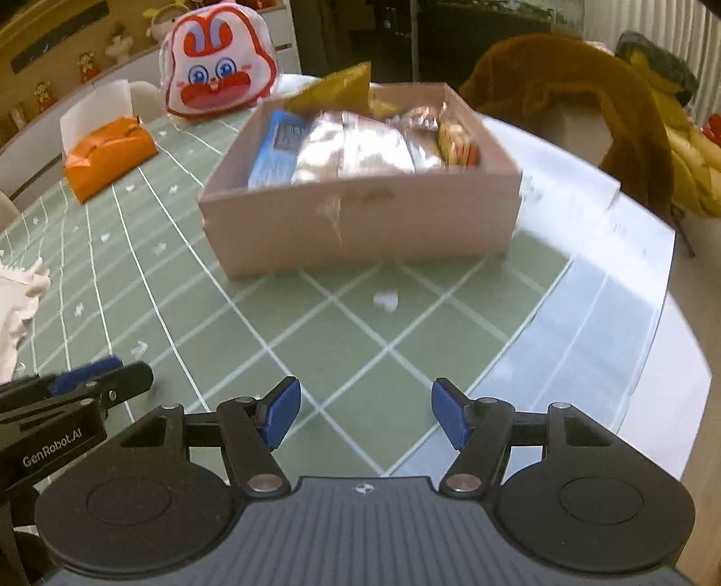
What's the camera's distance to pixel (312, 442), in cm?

Depth: 15.7 centimeters.

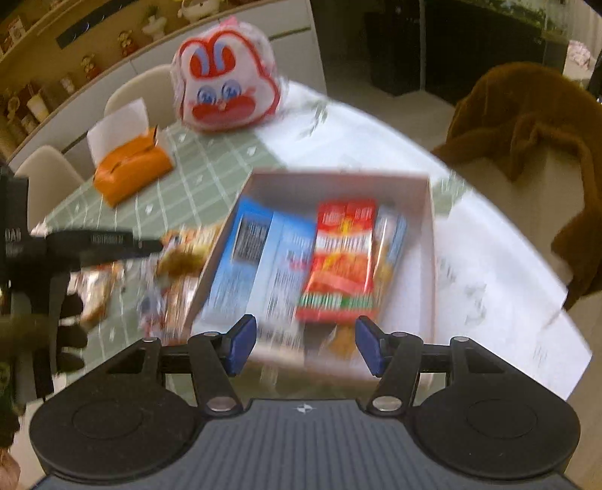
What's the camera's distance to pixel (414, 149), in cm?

Depth: 36.5 centimeters.

